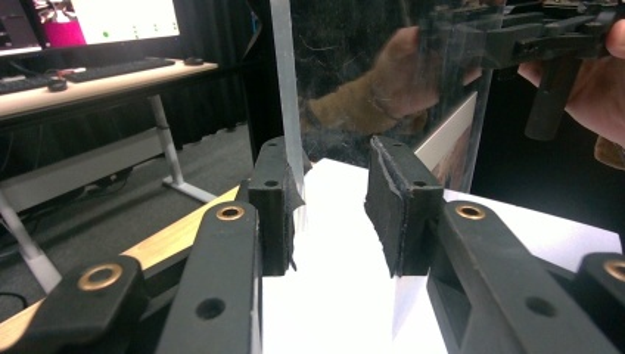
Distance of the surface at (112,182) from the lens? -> approximately 206.7 cm
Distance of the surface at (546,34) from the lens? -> approximately 21.1 cm
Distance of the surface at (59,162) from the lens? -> approximately 147.1 cm
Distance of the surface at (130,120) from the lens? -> approximately 188.1 cm
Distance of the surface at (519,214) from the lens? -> approximately 49.8 cm
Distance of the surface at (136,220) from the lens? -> approximately 175.7 cm
